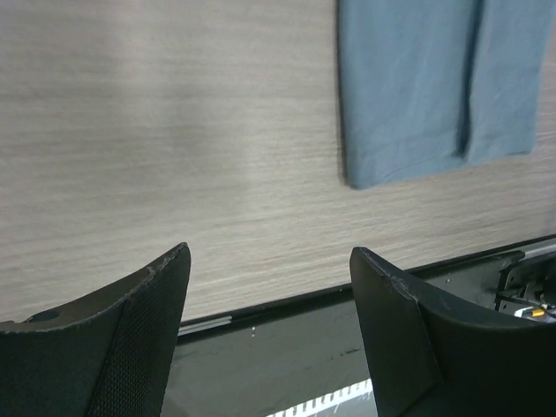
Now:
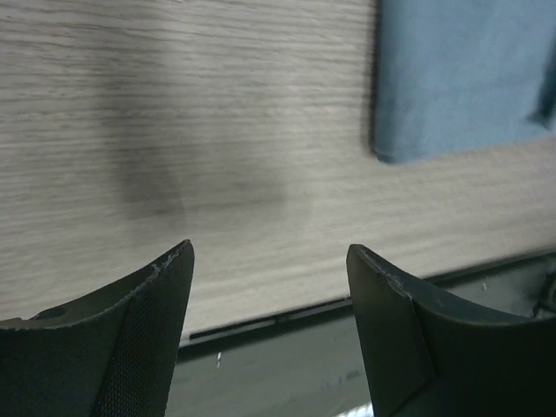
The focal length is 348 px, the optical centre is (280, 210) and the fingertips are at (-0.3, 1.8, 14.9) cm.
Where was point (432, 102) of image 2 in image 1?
[380, 150]
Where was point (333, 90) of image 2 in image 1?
[318, 148]
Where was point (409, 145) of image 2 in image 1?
[368, 177]
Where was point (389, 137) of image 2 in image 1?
[355, 173]
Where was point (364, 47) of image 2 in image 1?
[334, 122]
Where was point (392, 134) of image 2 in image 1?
[356, 171]
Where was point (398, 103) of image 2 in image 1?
[358, 152]
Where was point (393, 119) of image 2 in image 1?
[356, 162]
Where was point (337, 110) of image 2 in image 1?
[322, 159]
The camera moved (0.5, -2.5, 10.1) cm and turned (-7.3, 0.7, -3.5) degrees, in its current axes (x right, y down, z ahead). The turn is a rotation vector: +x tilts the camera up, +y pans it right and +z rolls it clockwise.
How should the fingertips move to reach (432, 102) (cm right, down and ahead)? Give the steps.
In image 1: (380, 150)
Lens distortion: small
With the camera's turn undone = (380, 150) rotated by (7.3, -0.7, 3.5) degrees = (383, 110)
Disparity in x = 383 − 432 = -49 px
Pixels from centre = 383 − 280 = 103 px
Depth = (focal length × move right − pixels from centre × move ahead) ÷ disparity = (348 × 0.5 − 103 × 10.1) ÷ (-49) = (174 − 1040.3) ÷ (-49) = -866.3 ÷ (-49) = 17.7 cm
Right of the camera = (x − centre x) × depth ÷ focal length = (432 − 280) × 17.7 ÷ 348 = 7.7 cm
Down from the camera = (y − centre y) × depth ÷ focal length = (102 − 210) × 17.7 ÷ 348 = -5.5 cm
Offset = (right, down, depth) − fingertips = (7.7, -5.5, 17.7) − (-0.3, 1.8, 14.9) = (8.0, -7.3, 2.8) cm
Between the fingers? no
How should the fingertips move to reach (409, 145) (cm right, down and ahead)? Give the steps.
In image 1: (368, 177)
Lens distortion: small
With the camera's turn undone = (368, 177) rotated by (7.3, -0.7, 3.5) degrees = (368, 137)
Disparity in x = 368 − 409 = -41 px
Pixels from centre = 368 − 280 = 88 px
Depth = (focal length × move right − pixels from centre × move ahead) ÷ disparity = (348 × 0.5 − 88 × 10.1) ÷ (-41) = (174 − 888.8) ÷ (-41) = -714.8 ÷ (-41) = 17.4 cm
Right of the camera = (x − centre x) × depth ÷ focal length = (409 − 280) × 17.4 ÷ 348 = 6.5 cm
Down from the camera = (y − centre y) × depth ÷ focal length = (145 − 210) × 17.4 ÷ 348 = -3.2 cm
Offset = (right, down, depth) − fingertips = (6.5, -3.2, 17.4) − (-0.3, 1.8, 14.9) = (6.8, -5.0, 2.5) cm
Between the fingers? no
